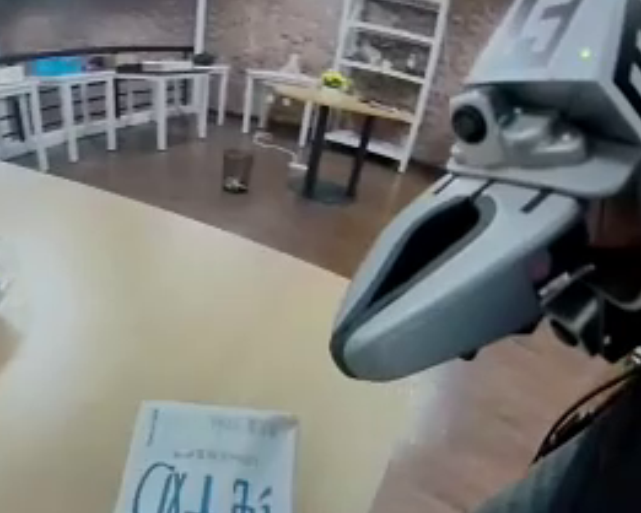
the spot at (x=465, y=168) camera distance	20.4 cm
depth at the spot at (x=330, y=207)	311.9 cm
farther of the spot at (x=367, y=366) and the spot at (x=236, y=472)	The spot at (x=367, y=366)
